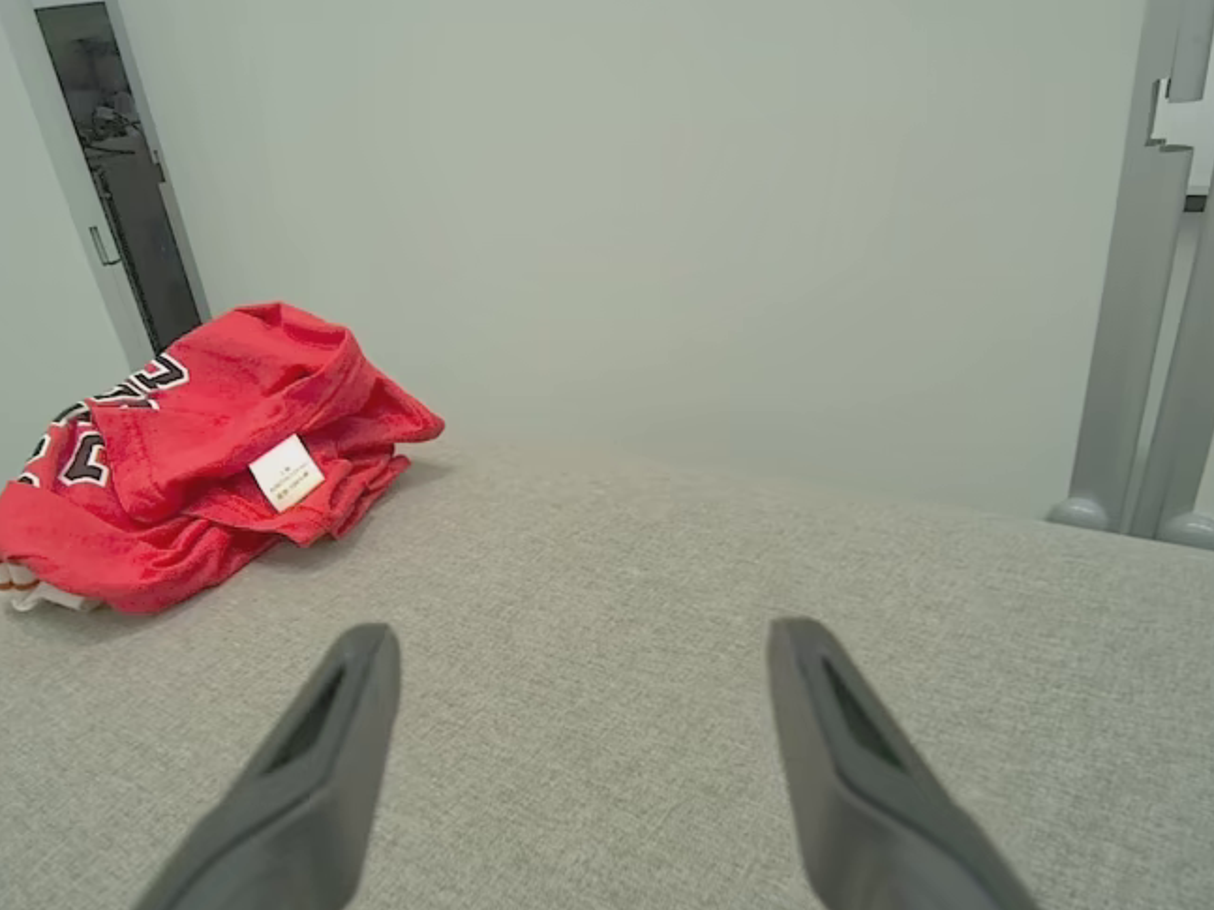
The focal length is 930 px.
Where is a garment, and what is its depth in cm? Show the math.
Pixel: (194, 456)
Edges: (5, 597), (374, 366)
Span in pixels = sqrt((374 - 5)^2 + (597 - 366)^2) = 435 px
True span: about 19.4 cm
Depth = focal length * true span / span in pixels = 930 * 19.4 / 435 = 41.5 cm
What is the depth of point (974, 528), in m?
0.381
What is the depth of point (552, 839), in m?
0.250
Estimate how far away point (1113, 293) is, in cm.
56.9
